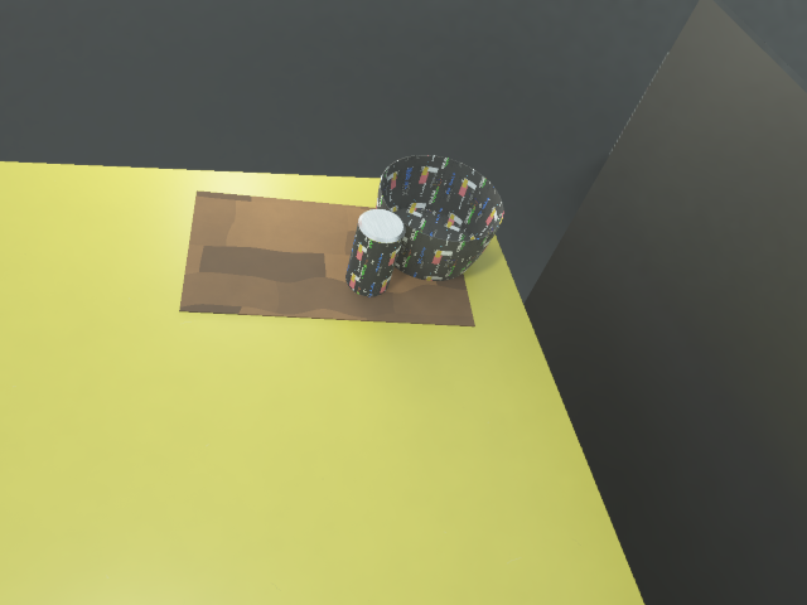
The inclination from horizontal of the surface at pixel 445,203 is 76°.
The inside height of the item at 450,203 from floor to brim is 10 centimetres.
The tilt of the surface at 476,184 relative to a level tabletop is 87°.
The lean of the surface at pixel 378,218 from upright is 90°.
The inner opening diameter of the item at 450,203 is 19 centimetres.
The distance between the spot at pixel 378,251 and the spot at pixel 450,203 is 26 centimetres.
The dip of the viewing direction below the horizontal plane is 48°.
